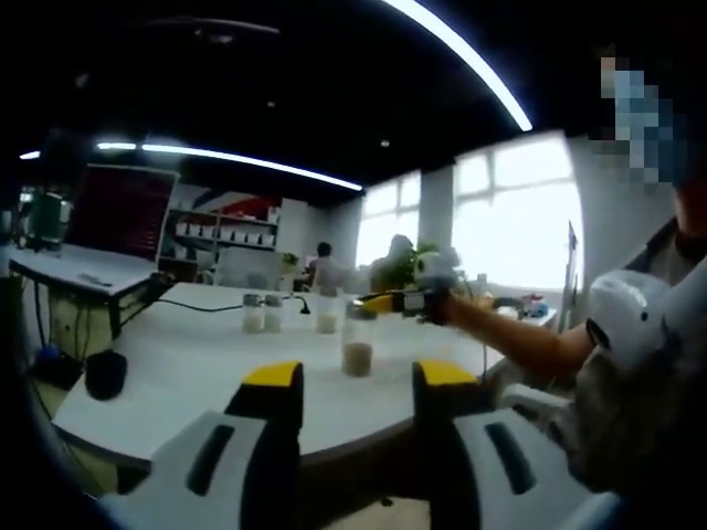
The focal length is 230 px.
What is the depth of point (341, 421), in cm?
22.2
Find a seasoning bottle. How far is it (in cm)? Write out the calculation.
Pixel: (359, 325)
Edge pixels: (343, 337), (373, 340)
Span in pixels = √((373 − 343)² + (340 − 337)²) = 30 px
Physical span ≈ 4.9 cm
Distance from the camera = focal length × physical span / span in pixels = 230 × 4.9 / 30 = 37.6 cm
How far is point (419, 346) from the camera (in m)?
0.546
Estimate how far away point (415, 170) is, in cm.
360.0
